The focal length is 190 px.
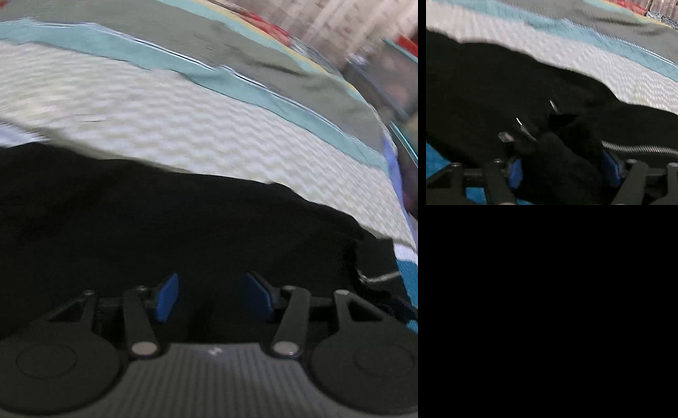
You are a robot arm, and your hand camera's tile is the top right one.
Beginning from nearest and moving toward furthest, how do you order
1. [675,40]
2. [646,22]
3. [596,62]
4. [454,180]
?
[454,180] < [596,62] < [675,40] < [646,22]

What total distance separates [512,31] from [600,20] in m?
0.323

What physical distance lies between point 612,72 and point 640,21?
0.419 m

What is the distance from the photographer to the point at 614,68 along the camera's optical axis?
47.7cm

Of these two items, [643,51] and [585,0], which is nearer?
[643,51]

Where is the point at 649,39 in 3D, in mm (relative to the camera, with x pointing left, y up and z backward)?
(-340, 224, -593)

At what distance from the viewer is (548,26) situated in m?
0.628

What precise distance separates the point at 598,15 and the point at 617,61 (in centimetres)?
27.0

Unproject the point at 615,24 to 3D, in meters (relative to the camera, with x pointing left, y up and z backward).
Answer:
(-0.229, 0.288, -0.643)

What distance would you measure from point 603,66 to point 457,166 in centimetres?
44.8

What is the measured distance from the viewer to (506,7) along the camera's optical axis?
69.1 centimetres

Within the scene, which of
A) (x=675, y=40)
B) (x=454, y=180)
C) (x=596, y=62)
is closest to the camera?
(x=454, y=180)

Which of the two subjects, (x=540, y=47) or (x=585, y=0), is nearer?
(x=540, y=47)

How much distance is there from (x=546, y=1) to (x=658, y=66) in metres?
0.522

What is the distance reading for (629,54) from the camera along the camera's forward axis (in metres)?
0.555

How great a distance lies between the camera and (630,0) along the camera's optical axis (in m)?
1.165

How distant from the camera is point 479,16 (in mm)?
656

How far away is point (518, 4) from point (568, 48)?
363 millimetres

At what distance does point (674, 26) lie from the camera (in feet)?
2.550

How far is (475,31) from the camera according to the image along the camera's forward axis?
20.46 inches

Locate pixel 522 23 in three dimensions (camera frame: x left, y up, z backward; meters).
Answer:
(0.108, 0.280, -0.644)

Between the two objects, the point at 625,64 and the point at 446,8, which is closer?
the point at 625,64

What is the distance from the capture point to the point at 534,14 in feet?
2.199
